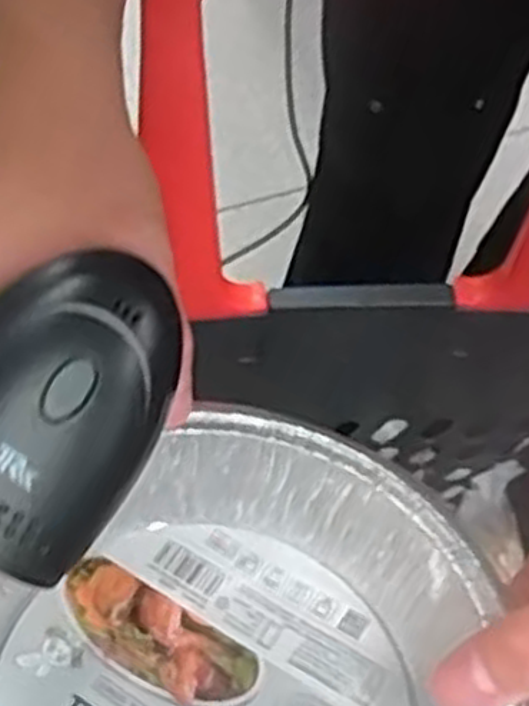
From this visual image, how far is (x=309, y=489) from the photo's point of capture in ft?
1.071

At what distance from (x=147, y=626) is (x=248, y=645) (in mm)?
33

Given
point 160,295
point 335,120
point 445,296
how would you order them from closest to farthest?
point 160,295, point 445,296, point 335,120

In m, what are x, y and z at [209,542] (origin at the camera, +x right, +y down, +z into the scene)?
(-0.020, 0.067, 0.337)

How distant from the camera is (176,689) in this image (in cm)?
29.8

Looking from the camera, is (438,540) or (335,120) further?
(335,120)

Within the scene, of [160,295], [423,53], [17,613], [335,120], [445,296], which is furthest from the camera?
[335,120]

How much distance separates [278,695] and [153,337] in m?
0.121

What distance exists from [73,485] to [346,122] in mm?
550

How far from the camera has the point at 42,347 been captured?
0.264 meters

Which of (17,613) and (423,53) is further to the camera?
(423,53)

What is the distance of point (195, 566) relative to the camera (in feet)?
1.081

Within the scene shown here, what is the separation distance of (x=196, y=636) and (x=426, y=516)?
0.084m

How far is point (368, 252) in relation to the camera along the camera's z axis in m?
0.852

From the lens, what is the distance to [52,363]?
0.874 ft

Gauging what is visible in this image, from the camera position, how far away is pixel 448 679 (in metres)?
0.261

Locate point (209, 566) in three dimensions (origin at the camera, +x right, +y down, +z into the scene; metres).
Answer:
(-0.019, 0.074, 0.330)

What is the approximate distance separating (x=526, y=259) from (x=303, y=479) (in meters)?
0.266

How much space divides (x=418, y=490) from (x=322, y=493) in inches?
1.31

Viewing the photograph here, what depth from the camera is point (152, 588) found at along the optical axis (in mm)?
321

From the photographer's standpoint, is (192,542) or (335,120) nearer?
(192,542)

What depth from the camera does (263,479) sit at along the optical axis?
1.079 feet

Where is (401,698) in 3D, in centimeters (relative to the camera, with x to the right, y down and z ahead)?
(4.3, 10.9, 30.1)
